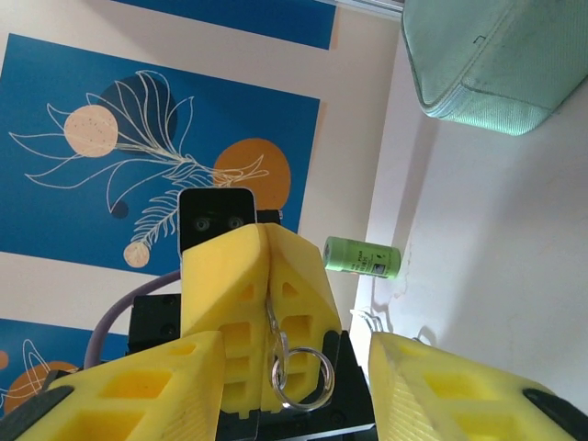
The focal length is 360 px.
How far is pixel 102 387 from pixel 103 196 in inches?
28.50

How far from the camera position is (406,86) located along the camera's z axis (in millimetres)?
637

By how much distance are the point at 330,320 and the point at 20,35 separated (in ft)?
2.882

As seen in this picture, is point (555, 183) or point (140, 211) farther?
point (140, 211)

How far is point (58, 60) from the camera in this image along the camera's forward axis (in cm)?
69.7

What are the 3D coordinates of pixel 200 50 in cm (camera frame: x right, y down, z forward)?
(-18.6, -34.6, 72.8)

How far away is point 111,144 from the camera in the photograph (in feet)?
2.314

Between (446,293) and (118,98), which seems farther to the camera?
(118,98)

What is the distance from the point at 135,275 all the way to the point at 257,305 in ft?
2.232

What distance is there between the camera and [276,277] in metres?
0.101

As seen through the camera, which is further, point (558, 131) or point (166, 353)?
point (558, 131)

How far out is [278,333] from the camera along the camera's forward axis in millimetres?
105

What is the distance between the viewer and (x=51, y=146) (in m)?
0.692

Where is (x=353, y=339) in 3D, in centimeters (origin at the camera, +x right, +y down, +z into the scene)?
(11.6, 22.5, 68.3)

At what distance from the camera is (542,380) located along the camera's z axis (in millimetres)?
264

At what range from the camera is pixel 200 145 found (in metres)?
0.726

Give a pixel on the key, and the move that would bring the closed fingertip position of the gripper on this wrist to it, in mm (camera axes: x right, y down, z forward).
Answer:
(274, 322), offset (-7, -4, 10)

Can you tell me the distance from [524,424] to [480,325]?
0.326 metres
